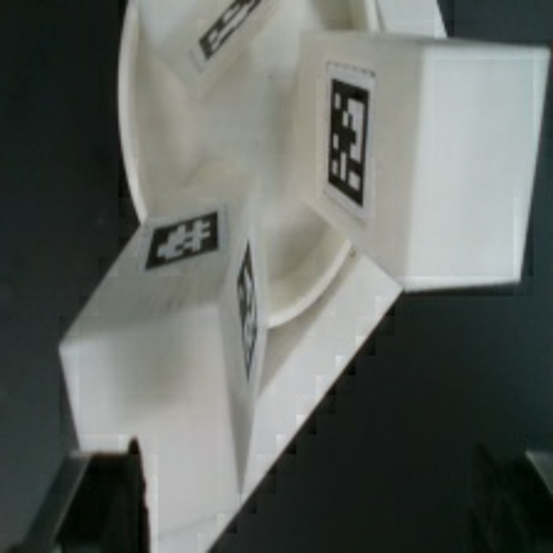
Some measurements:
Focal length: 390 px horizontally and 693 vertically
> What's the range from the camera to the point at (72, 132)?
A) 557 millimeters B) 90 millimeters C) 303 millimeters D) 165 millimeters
D) 165 millimeters
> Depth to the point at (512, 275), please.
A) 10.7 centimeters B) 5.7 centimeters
A) 10.7 centimeters
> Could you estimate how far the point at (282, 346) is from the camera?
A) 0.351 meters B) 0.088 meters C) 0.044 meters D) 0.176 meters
D) 0.176 meters
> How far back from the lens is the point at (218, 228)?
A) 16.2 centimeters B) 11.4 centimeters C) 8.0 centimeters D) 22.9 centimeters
B) 11.4 centimeters
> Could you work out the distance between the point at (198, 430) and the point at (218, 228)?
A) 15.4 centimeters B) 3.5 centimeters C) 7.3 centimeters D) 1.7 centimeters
B) 3.5 centimeters
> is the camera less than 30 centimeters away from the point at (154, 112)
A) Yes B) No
A) Yes
